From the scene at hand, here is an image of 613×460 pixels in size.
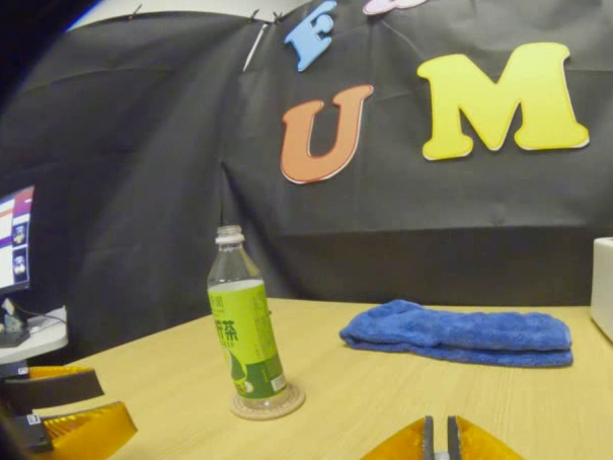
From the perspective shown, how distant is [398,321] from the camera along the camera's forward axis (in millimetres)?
458

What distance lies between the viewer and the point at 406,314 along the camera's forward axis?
1.585 feet

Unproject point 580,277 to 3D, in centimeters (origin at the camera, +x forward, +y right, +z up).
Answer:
(41.7, 47.5, -8.4)

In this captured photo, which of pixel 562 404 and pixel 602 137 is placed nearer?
pixel 562 404

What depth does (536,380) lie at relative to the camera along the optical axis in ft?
0.793

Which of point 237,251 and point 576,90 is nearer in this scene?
point 237,251

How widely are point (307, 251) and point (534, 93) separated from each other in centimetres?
68.2

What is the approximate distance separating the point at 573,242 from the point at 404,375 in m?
0.409

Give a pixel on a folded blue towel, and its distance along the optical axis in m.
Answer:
[456, 332], 0.362 m

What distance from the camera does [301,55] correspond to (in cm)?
106.0

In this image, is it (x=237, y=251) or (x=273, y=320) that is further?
(x=273, y=320)

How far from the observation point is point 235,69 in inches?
49.69

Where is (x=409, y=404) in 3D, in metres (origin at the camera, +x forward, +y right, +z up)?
(0.261, 0.087, -0.191)

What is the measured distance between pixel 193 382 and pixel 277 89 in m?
1.047

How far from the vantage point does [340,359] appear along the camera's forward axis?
41.1 centimetres

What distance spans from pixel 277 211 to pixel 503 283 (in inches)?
25.15

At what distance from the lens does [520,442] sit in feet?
0.516

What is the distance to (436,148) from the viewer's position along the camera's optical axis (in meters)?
0.641
